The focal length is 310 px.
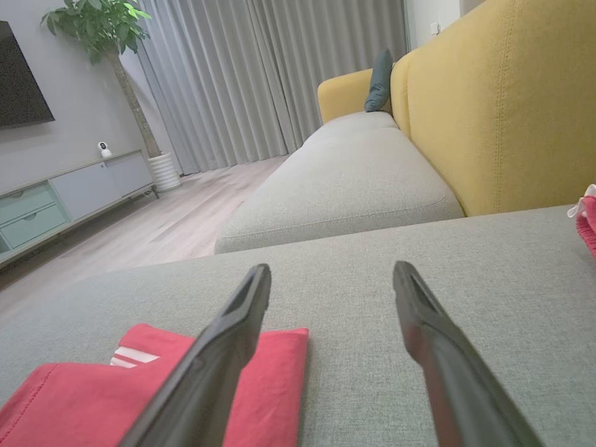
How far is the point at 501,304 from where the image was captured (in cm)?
22.7

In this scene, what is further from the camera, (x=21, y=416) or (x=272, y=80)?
(x=272, y=80)

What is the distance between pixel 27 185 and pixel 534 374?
8.684ft

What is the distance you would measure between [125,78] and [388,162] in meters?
3.502

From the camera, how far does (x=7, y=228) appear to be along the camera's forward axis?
1.907 metres

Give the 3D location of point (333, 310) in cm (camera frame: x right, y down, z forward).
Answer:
(3.3, 8.0, 27.6)

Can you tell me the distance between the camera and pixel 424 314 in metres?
0.078

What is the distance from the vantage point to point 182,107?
159.47 inches

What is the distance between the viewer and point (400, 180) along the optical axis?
0.687 metres

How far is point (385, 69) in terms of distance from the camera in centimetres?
220.9

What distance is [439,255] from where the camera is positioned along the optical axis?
1.039 feet

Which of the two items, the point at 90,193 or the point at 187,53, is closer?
the point at 90,193

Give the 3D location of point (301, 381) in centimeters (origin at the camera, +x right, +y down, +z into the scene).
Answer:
(0.2, 10.8, 20.1)

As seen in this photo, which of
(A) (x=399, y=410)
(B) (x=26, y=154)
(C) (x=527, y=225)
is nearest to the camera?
(A) (x=399, y=410)

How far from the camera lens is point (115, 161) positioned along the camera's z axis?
2837mm

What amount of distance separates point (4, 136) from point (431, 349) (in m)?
3.106

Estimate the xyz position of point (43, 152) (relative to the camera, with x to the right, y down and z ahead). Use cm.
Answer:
(-197.3, -54.8, 255.1)

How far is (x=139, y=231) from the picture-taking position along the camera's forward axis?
231.0 centimetres

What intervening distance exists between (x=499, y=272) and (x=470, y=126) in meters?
0.375

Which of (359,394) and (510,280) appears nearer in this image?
(359,394)

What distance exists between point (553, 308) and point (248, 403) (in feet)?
0.763

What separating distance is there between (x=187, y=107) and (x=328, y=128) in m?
2.649

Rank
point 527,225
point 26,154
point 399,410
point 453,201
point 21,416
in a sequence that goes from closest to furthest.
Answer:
1. point 399,410
2. point 21,416
3. point 527,225
4. point 453,201
5. point 26,154
